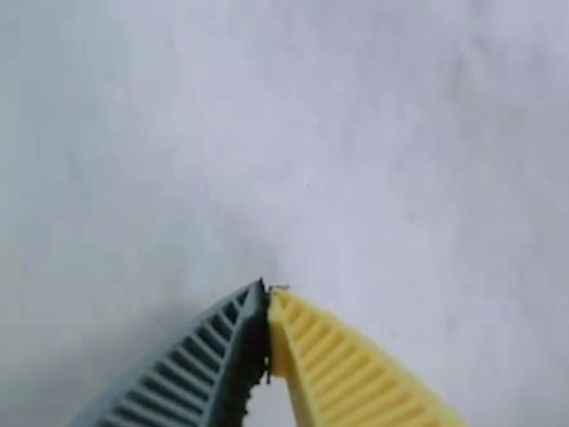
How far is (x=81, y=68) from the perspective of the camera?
16.3 cm

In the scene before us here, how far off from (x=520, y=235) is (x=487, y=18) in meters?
0.062

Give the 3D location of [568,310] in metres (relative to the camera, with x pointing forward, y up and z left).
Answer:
(0.144, -0.025, -0.072)

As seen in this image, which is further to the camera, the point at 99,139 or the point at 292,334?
the point at 99,139

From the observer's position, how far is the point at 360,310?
0.146m

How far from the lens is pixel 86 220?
0.155 meters

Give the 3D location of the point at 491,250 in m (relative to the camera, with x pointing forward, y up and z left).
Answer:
(0.147, -0.010, -0.054)

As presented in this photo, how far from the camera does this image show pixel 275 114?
0.157 metres

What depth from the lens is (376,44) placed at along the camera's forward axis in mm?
160

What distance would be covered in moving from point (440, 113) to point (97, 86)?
96mm

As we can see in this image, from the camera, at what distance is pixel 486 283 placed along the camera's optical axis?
0.146 m

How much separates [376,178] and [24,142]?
97 millimetres

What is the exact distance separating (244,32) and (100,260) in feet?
0.245

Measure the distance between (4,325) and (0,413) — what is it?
0.022 metres

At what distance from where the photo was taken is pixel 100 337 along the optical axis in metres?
0.149

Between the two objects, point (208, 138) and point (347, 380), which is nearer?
point (347, 380)

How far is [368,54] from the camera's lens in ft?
0.522

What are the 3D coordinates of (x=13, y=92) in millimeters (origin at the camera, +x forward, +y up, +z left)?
(163, 34, 76)

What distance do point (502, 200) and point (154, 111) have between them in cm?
9.8

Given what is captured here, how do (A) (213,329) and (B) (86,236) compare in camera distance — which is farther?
(B) (86,236)

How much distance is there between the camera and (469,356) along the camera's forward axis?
14.3 centimetres
